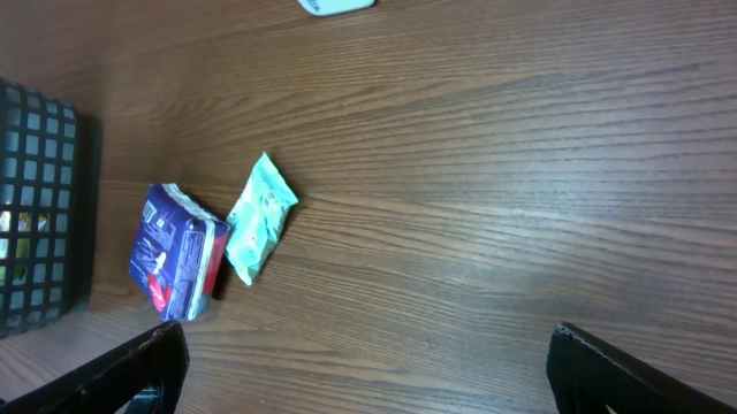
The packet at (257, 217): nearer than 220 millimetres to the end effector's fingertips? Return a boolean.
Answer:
false
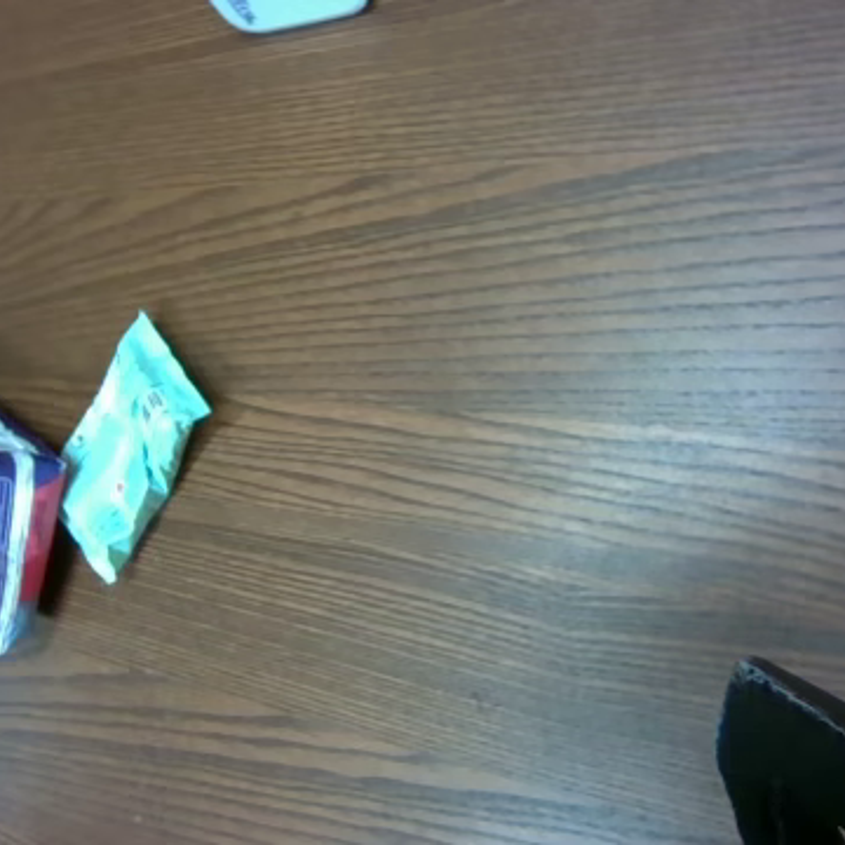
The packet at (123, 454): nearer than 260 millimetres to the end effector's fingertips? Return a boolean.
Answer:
false
